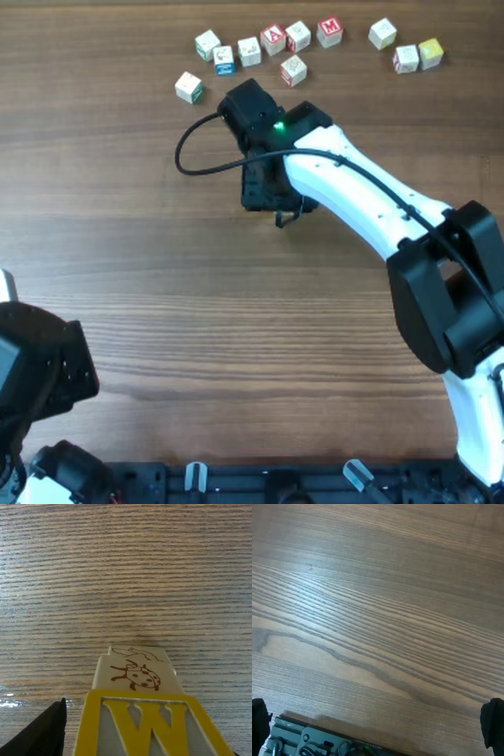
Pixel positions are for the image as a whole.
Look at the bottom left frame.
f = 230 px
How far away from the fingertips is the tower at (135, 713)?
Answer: Approximately 3 cm.
